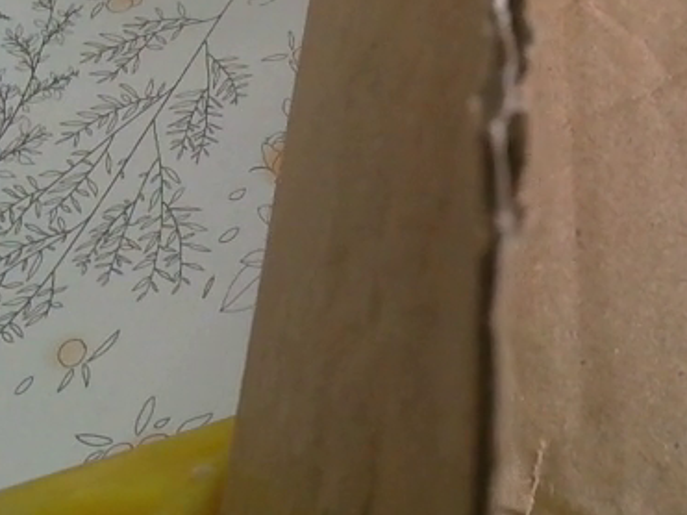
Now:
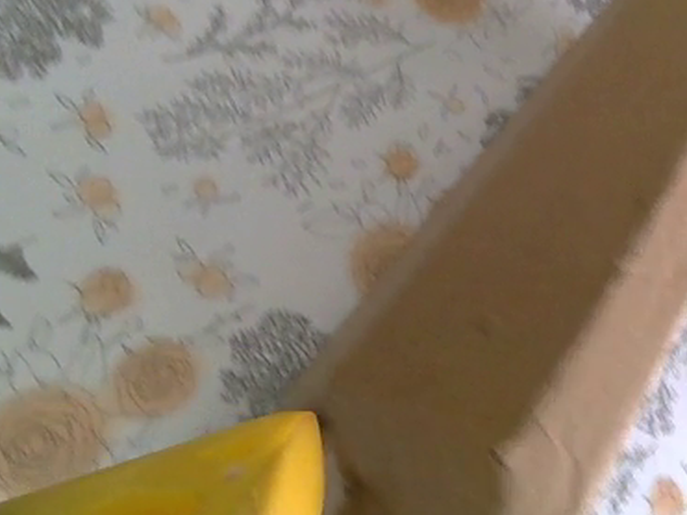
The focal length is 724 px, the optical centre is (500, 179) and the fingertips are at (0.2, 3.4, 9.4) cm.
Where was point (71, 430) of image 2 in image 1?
out of view
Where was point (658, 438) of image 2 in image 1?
out of view
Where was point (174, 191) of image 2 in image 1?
[32, 384]
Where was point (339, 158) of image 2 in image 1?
[210, 203]
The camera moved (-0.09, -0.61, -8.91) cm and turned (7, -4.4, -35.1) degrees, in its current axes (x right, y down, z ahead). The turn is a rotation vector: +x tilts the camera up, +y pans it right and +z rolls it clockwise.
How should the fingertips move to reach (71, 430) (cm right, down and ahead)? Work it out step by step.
Match in image 1: out of view, so can't triangulate
Depth: about 25.6 cm
Right of the camera: about -15.4 cm
Down from the camera: about 9.0 cm
From the fingertips = (right, down, depth) - fingertips = (-15.4, 9.0, 25.6) - (0.2, 3.4, 9.4) = (-15.6, 5.6, 16.2) cm
Would closing now pinch that exact spot? no
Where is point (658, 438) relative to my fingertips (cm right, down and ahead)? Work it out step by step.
Match in image 1: out of view, so can't triangulate
Depth: about 33.7 cm
Right of the camera = (x - centre x) * depth / focal length = (658 - 500) * 33.7 / 724 = 7.4 cm
Down from the camera = (y - centre y) * depth / focal length = (438 - 179) * 33.7 / 724 = 12.1 cm
From the fingertips = (right, down, depth) - fingertips = (7.4, 12.1, 33.7) - (0.2, 3.4, 9.4) = (7.2, 8.7, 24.3) cm
Would closing now pinch that exact spot? no
